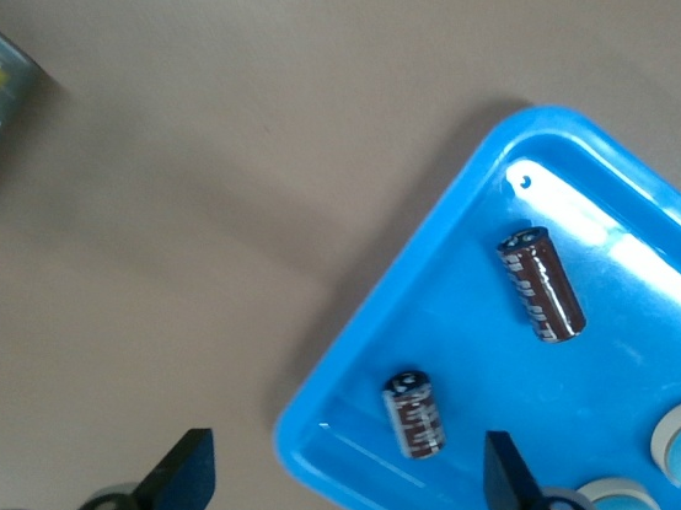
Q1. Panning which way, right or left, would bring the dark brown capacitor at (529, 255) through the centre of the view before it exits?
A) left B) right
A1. B)

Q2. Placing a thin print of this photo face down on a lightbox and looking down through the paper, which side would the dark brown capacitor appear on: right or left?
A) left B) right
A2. A)

